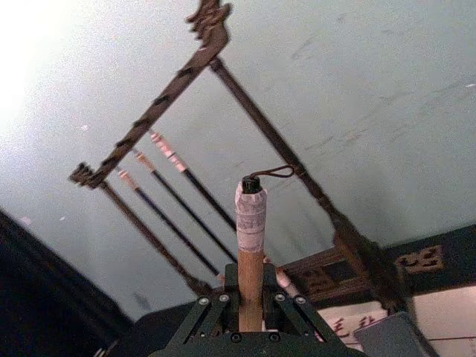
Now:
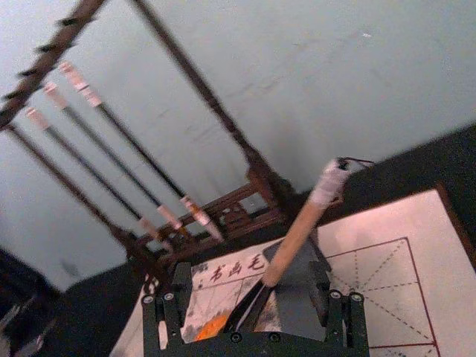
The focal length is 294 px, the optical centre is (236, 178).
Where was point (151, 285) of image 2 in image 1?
hidden
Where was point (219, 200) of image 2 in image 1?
[301, 262]
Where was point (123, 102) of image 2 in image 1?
[200, 154]
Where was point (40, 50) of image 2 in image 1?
[135, 123]
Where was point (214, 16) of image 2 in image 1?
[293, 74]
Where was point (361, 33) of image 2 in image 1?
[464, 83]
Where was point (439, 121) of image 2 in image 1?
out of view
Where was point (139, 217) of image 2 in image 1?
[216, 272]
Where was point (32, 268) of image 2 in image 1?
[110, 297]
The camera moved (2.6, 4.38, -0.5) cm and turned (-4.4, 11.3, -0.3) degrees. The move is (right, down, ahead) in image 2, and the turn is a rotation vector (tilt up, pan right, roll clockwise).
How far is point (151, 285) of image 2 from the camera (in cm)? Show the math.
Match in image 1: hidden, so can't triangulate
Estimated depth ~ 48.7 cm
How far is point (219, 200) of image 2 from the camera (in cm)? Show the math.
Match in image 1: (301, 262)
Lens distortion: small
With the camera's turn undone = (301, 262) rotated by (4.4, -11.3, 0.3) degrees = (241, 237)
Parallax in y = 237 - 200 = 37 px
Pixels from centre = 237 - 178 = 59 px
Depth = (focal length * move down - pixels from centre * move ahead) / parallax = (294 * 4.38 - 59 * (-0.5)) / 37 = (1287.72 - (-29.5)) / 37 = 1317.22 / 37 = 35.6 cm
